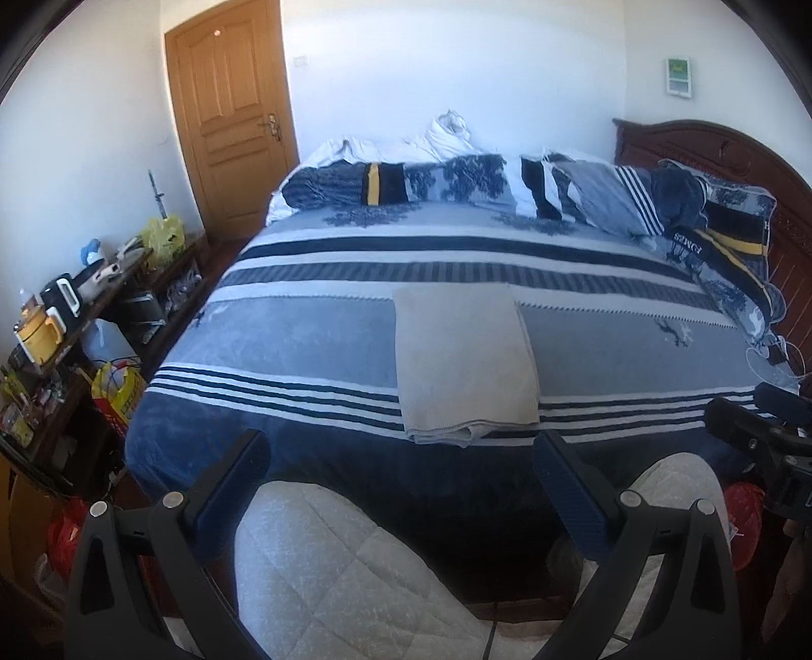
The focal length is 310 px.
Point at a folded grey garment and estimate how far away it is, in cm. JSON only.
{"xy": [464, 363], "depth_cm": 48.7}
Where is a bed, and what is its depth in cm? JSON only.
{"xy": [304, 350], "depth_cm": 56.5}
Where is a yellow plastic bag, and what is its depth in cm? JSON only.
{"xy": [162, 242], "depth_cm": 115.8}
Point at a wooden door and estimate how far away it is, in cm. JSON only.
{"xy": [233, 117], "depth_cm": 149.2}
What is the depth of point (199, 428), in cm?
43.8
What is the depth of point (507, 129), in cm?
163.8
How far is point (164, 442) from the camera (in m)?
0.410
